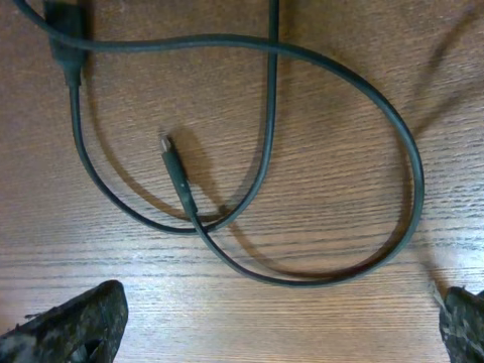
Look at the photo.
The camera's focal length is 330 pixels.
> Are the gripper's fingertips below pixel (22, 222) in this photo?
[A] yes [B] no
[A]
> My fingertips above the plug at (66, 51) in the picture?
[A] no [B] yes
[A]
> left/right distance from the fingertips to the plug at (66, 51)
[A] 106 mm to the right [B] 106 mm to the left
[B]
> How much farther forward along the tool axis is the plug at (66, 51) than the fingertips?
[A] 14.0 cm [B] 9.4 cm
[B]
